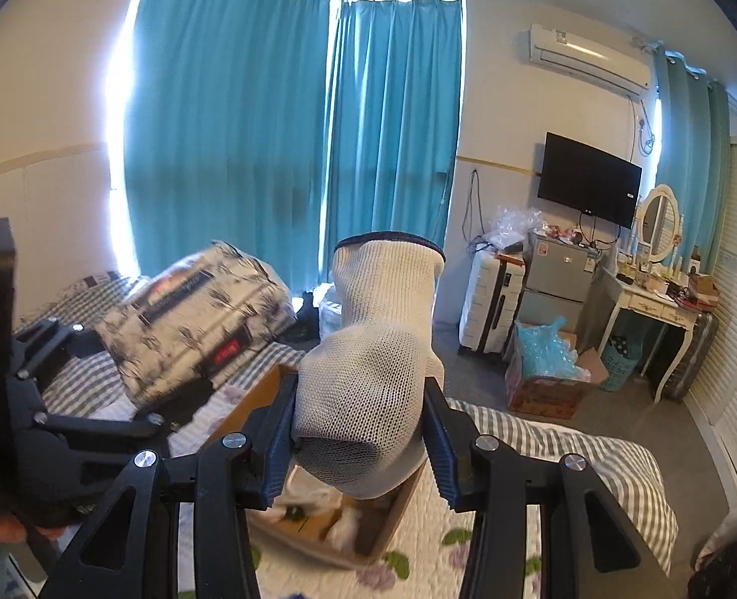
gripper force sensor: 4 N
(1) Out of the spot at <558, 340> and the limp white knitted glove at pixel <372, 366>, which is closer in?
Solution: limp white knitted glove at pixel <372, 366>
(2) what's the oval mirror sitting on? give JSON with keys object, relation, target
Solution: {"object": "oval mirror", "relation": "on", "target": "dressing table"}
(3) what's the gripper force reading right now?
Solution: 4 N
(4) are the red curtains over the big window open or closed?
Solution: The curtains are teal, not red, and they're mostly closed.
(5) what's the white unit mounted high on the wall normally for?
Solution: It's an air conditioner, used to cool or heat the room.
